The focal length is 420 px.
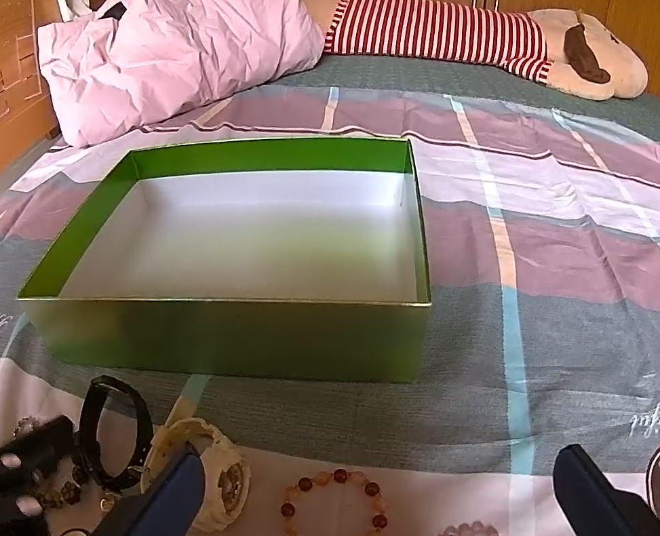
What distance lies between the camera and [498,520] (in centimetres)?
18.2

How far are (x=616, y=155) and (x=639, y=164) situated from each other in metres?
0.04

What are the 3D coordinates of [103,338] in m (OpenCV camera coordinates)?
(-0.153, 0.041, 0.248)

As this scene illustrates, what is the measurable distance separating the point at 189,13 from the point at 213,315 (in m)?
0.68

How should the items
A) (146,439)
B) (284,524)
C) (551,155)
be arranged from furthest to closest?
(551,155) > (146,439) > (284,524)

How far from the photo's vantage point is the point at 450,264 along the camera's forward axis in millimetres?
338

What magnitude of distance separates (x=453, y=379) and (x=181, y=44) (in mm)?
656

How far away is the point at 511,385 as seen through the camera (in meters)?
0.25

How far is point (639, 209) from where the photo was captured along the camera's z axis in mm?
416

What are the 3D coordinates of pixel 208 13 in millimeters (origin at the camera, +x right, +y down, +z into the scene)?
(-238, -483, 657)

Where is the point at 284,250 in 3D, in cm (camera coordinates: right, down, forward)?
(-3.9, -1.6, 35.9)

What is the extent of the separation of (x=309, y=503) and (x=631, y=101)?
3.909ft

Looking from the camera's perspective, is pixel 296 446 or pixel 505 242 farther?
pixel 505 242

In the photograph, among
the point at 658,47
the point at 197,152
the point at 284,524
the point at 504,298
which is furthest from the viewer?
the point at 658,47

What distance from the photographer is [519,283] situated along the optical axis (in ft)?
1.04

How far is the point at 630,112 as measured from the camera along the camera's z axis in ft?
2.48

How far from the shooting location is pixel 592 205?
41.4 centimetres

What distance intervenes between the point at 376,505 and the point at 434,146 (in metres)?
0.44

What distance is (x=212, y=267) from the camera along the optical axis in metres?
0.35

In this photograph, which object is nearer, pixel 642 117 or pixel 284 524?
pixel 284 524

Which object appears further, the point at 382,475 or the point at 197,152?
the point at 197,152

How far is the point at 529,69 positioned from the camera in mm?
826

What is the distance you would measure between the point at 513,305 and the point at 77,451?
331 mm
